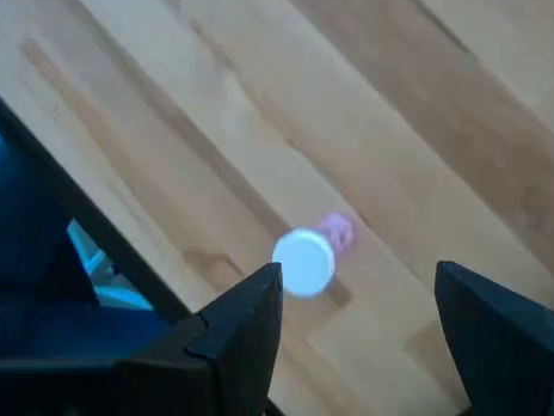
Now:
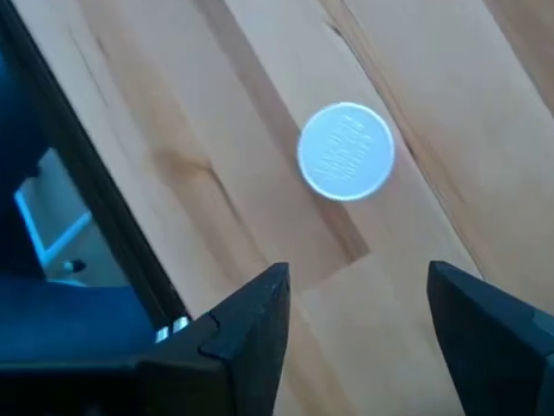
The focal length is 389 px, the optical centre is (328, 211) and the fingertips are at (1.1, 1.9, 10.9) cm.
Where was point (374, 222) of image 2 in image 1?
[351, 275]
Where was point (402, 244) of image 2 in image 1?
[375, 287]
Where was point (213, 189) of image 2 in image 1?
[232, 273]
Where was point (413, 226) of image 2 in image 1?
[379, 273]
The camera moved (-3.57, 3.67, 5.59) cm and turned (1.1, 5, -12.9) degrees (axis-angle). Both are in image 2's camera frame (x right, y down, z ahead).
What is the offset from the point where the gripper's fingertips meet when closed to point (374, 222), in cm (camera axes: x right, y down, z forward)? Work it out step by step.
Same point in image 1: (351, 275)
Lens distortion: small
Without the rotation = (351, 275) rotated by (-1.1, -5, 12.9) degrees = (302, 282)
Disparity in x = 302 - 374 = -72 px
Pixels from centre = 302 - 328 = -26 px
Depth = (focal length · move right - pixels from centre · move ahead) / disparity = (389 · (-3.57) - (-26) · 5.59) / (-72) = (-1388.73 - (-145.34)) / (-72) = -1243.39 / (-72) = 17.3 cm
Right of the camera = (x - centre x) · depth / focal length = (374 - 328) · 17.3 / 389 = 2.0 cm
Down from the camera = (y - centre y) · depth / focal length = (222 - 211) · 17.3 / 389 = 0.5 cm
Offset = (right, down, depth) - fingertips = (2.0, 0.5, 17.3) - (1.1, 1.9, 10.9) = (0.9, -1.4, 6.4) cm
Between the fingers? no
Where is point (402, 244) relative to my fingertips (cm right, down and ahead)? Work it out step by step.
Same point in image 1: (375, 287)
Lens distortion: small
Without the rotation = (375, 287) rotated by (-1.1, -5, 12.9) degrees = (322, 299)
Disparity in x = 322 - 402 = -80 px
Pixels from centre = 322 - 328 = -6 px
Depth = (focal length · move right - pixels from centre · move ahead) / disparity = (389 · (-3.57) - (-6) · 5.59) / (-80) = (-1388.73 - (-33.54)) / (-80) = -1355.19 / (-80) = 16.9 cm
Right of the camera = (x - centre x) · depth / focal length = (402 - 328) · 16.9 / 389 = 3.2 cm
Down from the camera = (y - centre y) · depth / focal length = (244 - 211) · 16.9 / 389 = 1.4 cm
Offset = (right, down, depth) - fingertips = (3.2, 1.4, 16.9) - (1.1, 1.9, 10.9) = (2.1, -0.5, 6.0) cm
Between the fingers? no
